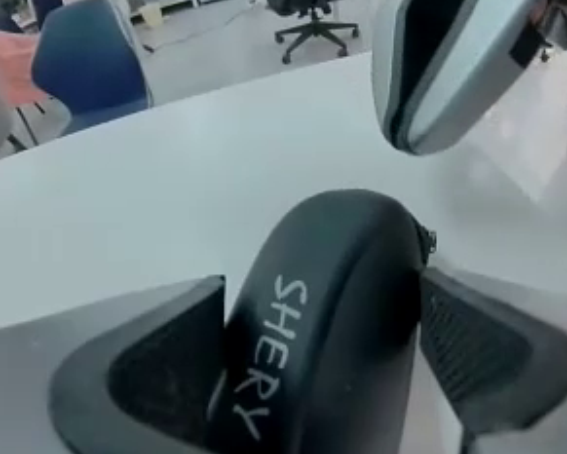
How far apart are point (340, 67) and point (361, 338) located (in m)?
0.281

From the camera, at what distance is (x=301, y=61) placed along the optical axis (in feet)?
6.450

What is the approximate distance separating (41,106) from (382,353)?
313.4cm

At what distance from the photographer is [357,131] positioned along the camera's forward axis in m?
0.229

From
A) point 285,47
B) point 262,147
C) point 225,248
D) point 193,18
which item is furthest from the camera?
point 193,18

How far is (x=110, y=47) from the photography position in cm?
82.9

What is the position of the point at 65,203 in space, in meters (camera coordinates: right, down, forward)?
(-0.193, -0.009, 0.238)

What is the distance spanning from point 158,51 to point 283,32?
1.391m

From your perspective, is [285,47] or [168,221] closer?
[168,221]

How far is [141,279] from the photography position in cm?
19.2

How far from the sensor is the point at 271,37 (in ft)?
7.461

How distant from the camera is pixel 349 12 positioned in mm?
1972

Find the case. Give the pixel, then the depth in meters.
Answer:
(322, 394), 0.080 meters

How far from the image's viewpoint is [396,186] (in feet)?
0.652

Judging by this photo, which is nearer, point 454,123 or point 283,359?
point 283,359

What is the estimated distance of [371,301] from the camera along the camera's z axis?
0.290 ft

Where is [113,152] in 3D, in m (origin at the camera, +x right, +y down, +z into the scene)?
(-0.165, -0.063, 0.263)

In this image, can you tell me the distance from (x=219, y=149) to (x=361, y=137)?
120mm
